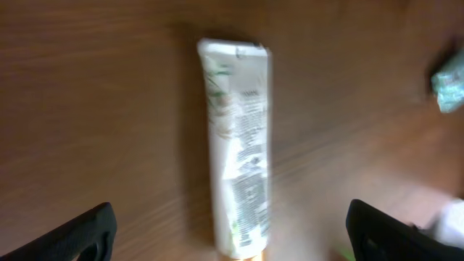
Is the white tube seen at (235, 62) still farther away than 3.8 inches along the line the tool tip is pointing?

yes

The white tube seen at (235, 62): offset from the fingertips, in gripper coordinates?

right: 0.1 inches / up: 1.5 inches / forward: 4.9 inches

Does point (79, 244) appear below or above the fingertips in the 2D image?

below

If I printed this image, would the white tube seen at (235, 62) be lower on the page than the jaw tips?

no

